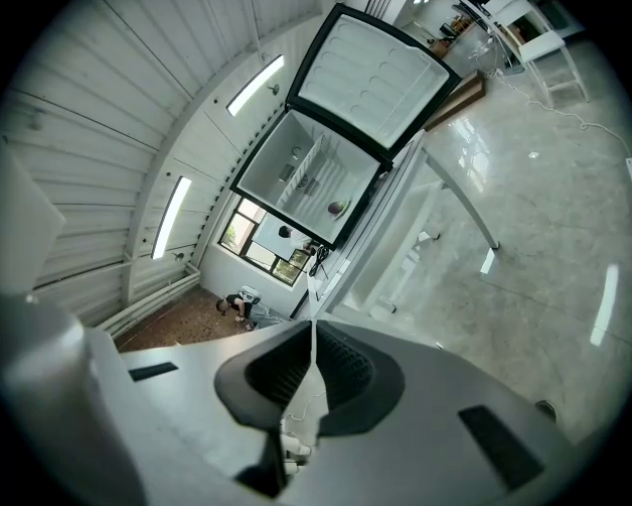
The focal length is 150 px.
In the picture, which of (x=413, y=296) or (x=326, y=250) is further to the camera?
(x=413, y=296)

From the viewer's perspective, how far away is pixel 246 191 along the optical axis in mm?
515

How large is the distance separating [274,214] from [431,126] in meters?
3.444

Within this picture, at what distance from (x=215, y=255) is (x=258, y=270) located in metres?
1.126

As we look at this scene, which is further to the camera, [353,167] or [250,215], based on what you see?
[250,215]

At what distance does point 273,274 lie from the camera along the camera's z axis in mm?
3599

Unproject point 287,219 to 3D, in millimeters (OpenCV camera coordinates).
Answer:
(-106, -124, 545)

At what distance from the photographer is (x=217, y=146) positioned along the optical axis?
199.3 cm

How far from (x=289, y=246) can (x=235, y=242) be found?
154.0 cm

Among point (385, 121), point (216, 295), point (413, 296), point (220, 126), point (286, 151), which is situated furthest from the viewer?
point (216, 295)

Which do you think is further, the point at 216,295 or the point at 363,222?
the point at 216,295

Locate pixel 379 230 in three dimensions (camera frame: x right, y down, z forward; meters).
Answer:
(0.203, -0.071, 0.458)

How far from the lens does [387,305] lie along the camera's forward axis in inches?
44.41

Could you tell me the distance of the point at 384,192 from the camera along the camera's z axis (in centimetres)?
49.3

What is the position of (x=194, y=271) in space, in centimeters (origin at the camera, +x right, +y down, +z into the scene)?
(-295.3, 46.6, 313.2)

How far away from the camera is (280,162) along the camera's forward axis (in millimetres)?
660

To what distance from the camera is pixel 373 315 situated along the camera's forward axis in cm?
130.1

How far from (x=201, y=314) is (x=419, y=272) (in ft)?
12.326

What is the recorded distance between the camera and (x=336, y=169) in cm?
72.1

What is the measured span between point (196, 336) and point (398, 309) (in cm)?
322.8

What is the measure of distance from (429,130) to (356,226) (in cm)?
321.6

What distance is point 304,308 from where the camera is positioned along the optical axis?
3303 mm

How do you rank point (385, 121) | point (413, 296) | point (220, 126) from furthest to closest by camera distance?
point (220, 126), point (413, 296), point (385, 121)
